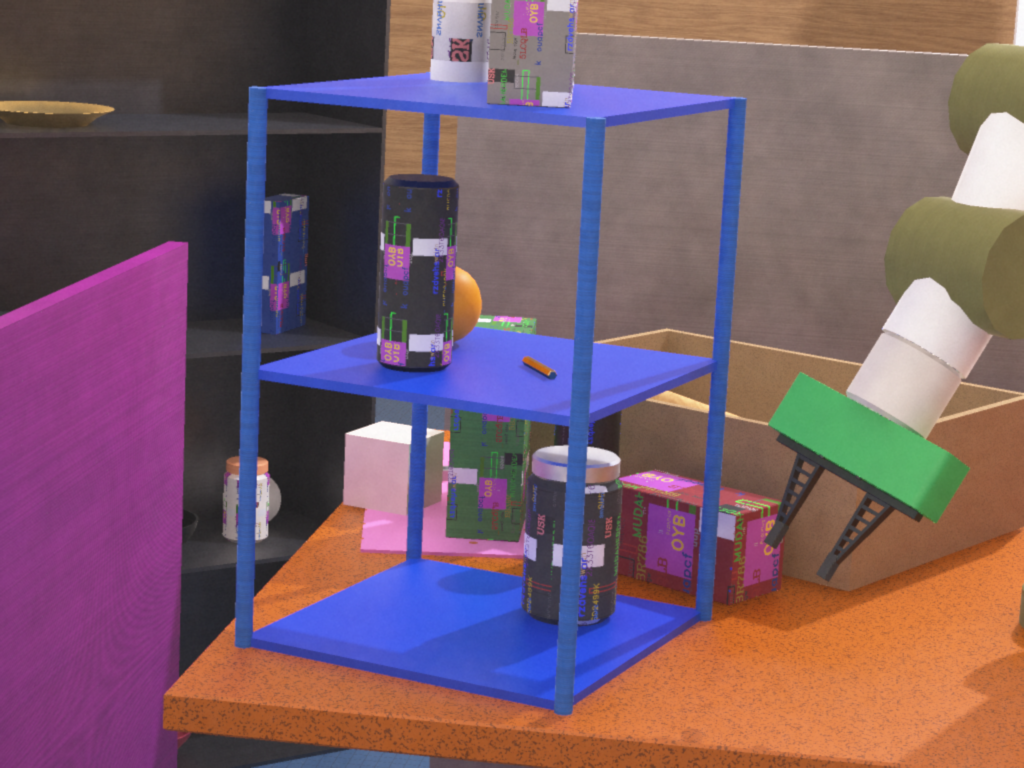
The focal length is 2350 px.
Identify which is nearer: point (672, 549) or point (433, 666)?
point (433, 666)

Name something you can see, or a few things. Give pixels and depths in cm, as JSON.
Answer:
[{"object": "box", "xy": [676, 534], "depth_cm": 184.1}, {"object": "jar", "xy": [551, 532], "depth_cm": 171.2}]

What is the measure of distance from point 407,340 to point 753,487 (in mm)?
406

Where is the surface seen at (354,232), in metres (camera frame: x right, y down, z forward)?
(-0.209, -0.201, 3.121)

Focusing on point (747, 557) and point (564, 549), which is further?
point (747, 557)

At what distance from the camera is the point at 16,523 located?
77.10 inches

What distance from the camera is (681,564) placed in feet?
6.04

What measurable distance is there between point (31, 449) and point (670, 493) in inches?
21.46

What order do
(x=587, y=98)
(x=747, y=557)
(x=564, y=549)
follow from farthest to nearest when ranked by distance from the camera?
1. (x=747, y=557)
2. (x=587, y=98)
3. (x=564, y=549)

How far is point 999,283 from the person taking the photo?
5.101ft

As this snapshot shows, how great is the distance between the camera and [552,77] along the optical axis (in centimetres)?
154.1

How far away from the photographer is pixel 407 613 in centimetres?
174.1

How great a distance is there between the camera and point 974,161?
1.62 meters

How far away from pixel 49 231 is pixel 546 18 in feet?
5.32

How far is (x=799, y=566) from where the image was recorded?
74.67 inches

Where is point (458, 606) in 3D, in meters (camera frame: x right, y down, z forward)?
(-0.040, 0.167, 1.764)

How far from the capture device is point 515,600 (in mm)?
1787

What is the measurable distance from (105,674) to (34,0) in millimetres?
1072
